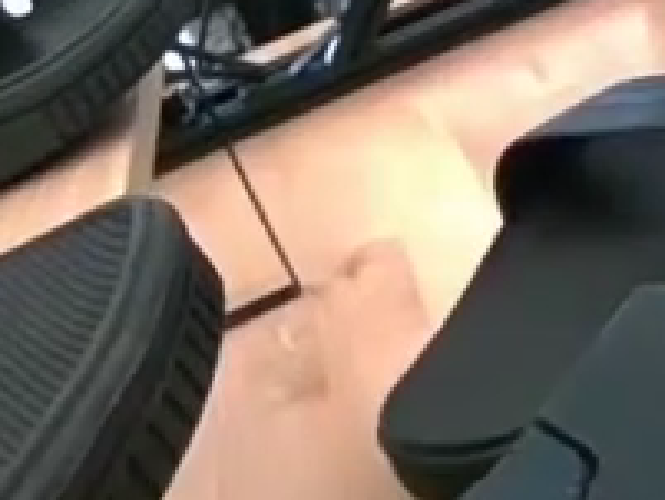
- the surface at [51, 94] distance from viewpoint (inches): 12.4
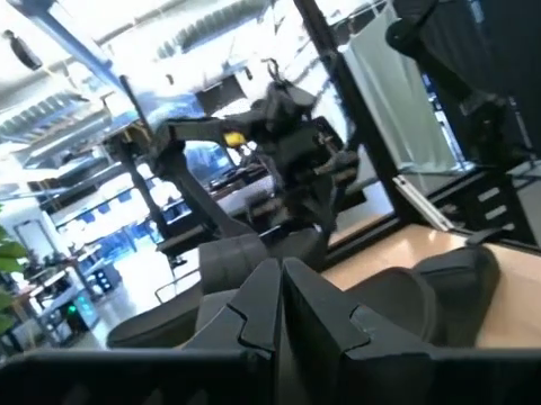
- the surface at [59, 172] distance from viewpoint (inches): 196.6
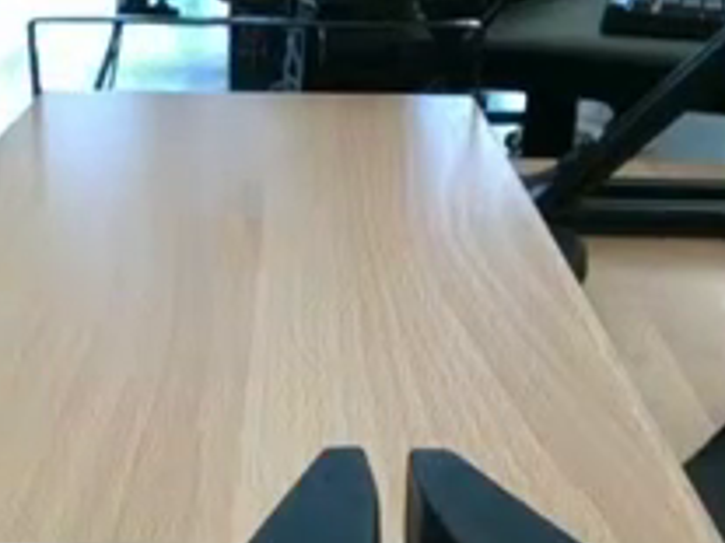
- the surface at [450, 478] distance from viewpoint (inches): 3.9
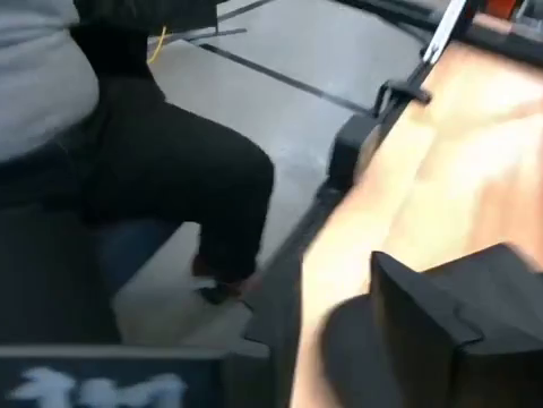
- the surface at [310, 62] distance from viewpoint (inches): 72.6
